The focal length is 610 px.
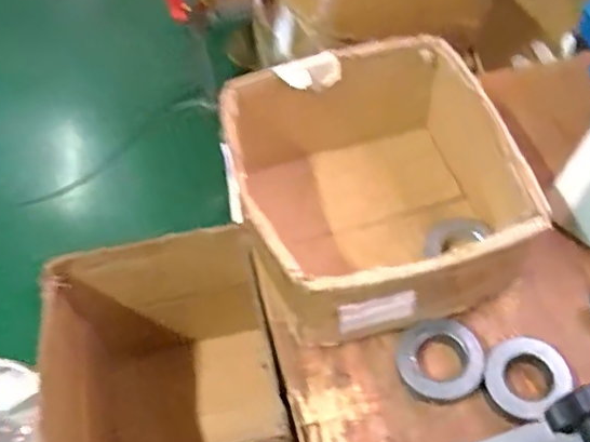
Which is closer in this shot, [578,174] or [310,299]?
[310,299]

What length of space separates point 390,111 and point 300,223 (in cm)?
20.1

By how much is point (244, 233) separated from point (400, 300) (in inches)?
11.26

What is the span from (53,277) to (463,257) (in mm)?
549

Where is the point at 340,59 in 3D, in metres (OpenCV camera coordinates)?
(0.062, -0.211, 0.821)

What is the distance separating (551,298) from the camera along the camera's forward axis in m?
0.796

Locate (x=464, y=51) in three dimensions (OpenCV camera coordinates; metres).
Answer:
(0.299, -0.298, 1.083)

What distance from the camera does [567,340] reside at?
75.8cm

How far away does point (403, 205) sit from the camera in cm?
89.7

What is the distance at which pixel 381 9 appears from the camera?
1010mm

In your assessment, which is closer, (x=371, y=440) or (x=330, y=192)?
(x=371, y=440)

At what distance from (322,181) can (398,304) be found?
253 millimetres

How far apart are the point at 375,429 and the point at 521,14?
38.32 inches

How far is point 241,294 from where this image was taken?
1.007 metres

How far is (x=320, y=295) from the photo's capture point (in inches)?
25.65

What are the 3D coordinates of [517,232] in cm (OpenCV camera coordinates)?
(24.6, 1.3, 66.3)

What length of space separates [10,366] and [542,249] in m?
0.772

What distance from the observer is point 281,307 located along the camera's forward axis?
30.87 inches

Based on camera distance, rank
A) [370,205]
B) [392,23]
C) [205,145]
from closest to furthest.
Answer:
[370,205], [392,23], [205,145]

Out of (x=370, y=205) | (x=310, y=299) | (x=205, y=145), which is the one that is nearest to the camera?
(x=310, y=299)

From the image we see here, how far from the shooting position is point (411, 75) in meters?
0.807

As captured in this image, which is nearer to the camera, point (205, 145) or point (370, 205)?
point (370, 205)

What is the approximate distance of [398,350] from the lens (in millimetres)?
742
